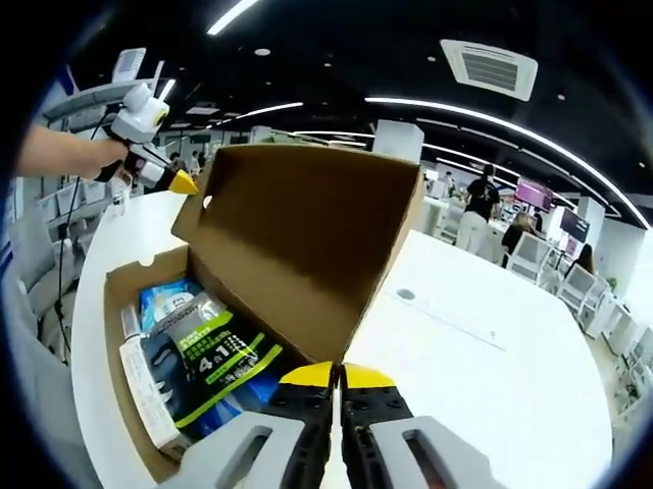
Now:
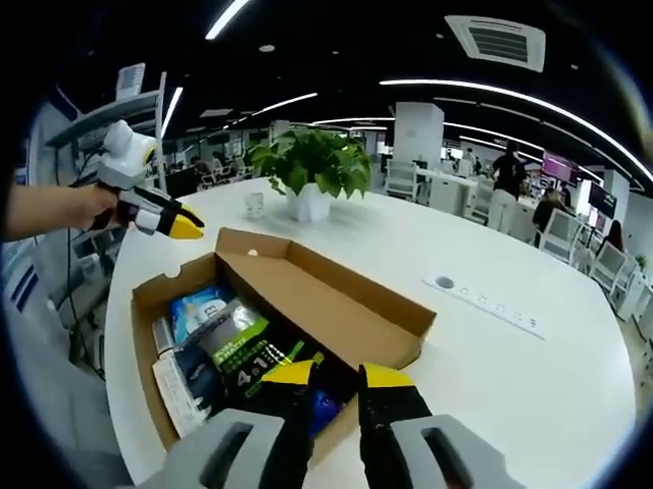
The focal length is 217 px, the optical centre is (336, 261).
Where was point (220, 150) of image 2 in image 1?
[200, 150]
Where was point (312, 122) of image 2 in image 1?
[293, 132]
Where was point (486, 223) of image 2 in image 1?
[454, 243]
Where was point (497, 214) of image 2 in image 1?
[466, 235]
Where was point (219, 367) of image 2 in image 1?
[183, 353]
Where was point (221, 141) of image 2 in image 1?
[202, 140]
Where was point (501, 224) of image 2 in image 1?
[469, 245]
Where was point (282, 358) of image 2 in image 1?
[243, 347]
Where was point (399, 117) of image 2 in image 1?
[379, 135]
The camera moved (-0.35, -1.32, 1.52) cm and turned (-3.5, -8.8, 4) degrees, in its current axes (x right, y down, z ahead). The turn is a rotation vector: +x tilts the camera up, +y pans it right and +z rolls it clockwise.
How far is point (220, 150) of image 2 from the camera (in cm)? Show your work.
Match in image 1: (200, 150)
Lens distortion: too large to triangulate
Depth ≈ 495.3 cm
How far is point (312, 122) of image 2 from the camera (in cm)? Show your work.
Match in image 1: (293, 132)
Lens distortion: too large to triangulate
Depth ≈ 544.6 cm
